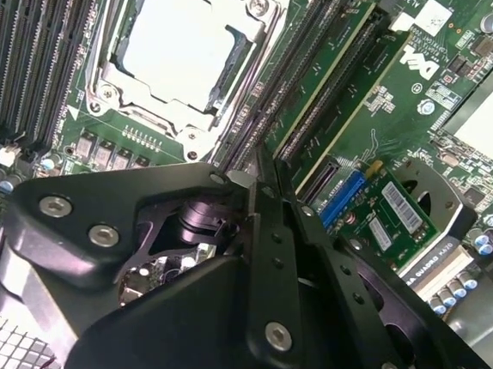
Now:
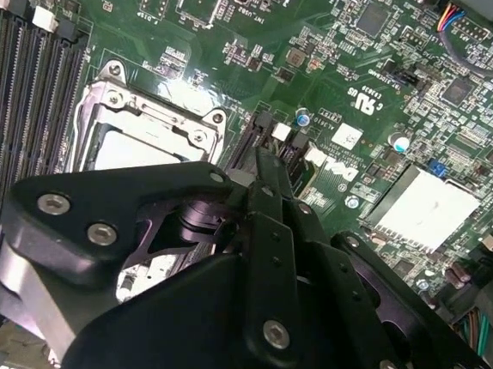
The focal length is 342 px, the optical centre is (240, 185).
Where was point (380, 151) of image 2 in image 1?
[469, 39]
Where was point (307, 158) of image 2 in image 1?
[393, 28]
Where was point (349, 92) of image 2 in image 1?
out of view
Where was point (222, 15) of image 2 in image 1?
out of view
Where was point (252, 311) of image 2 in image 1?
on the gripper
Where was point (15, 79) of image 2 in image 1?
out of view
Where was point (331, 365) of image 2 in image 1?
on the gripper
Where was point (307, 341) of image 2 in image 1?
on the gripper
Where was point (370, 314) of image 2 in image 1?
on the gripper
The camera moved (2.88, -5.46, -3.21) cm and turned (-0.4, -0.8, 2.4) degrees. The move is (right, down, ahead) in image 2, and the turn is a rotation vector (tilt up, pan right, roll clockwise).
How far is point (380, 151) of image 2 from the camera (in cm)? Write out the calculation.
Same point in image 1: (469, 39)
Lens distortion: small
With the camera's turn undone = (469, 39) rotated by (0.4, 0.8, -2.4) degrees = (470, 25)
Shift in y = 25 − 151 = -126 px
Pixels from centre = 25 − 185 = -160 px
Depth = (focal length × move down − pixels from centre × move ahead) ÷ shift = (342 × (-5.46) − (-160) × (-3.21)) ÷ (-126) = (-1867.32 − 513.6) ÷ (-126) = -2380.92 ÷ (-126) = 18.9 cm
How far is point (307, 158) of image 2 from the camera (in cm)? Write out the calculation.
Same point in image 1: (393, 28)
Lens distortion: small
With the camera's turn undone = (393, 28) rotated by (0.4, 0.8, -2.4) degrees = (392, 18)
Shift in y = 18 − 158 = -140 px
Pixels from centre = 18 − 185 = -167 px
Depth = (focal length × move down − pixels from centre × move ahead) ÷ shift = (342 × (-5.46) − (-167) × (-3.21)) ÷ (-140) = (-1867.32 − 536.07) ÷ (-140) = -2403.39 ÷ (-140) = 17.2 cm
